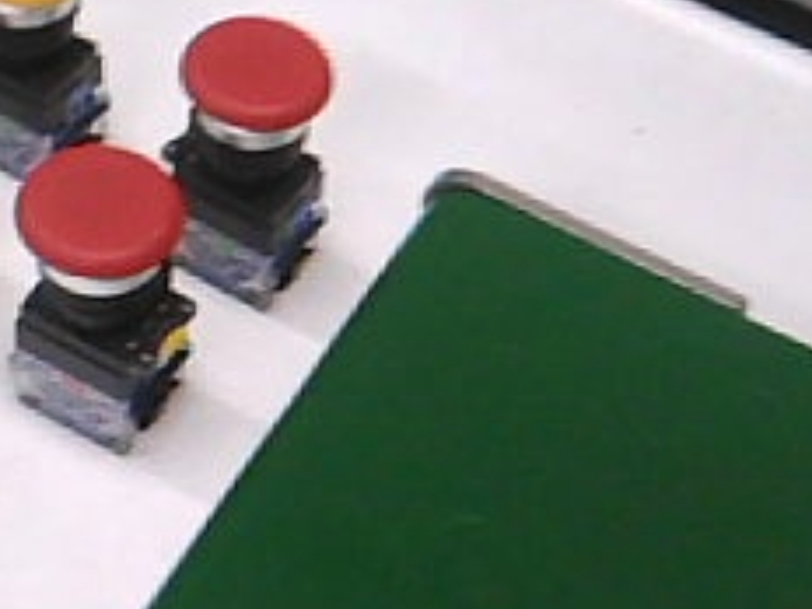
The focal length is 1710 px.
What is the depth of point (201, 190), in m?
0.445
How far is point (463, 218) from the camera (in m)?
0.404
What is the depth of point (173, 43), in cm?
52.8
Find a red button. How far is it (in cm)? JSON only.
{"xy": [257, 71], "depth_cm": 42.0}
